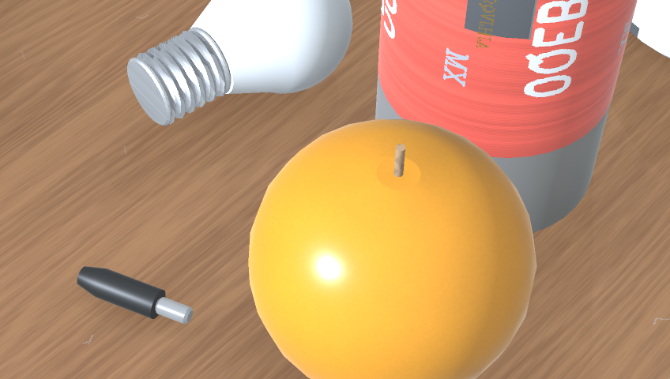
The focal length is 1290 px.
### depth from camera for the point at (x=244, y=282)
Use cm. Round it.
Close to 41 cm.

### Depth estimate for the point at (x=369, y=292), please. Use cm. Round it.
Looks like 33 cm.

### Which is nearest the camera out of the point at (x=599, y=159) and the point at (x=453, y=127)?
The point at (x=453, y=127), I think.

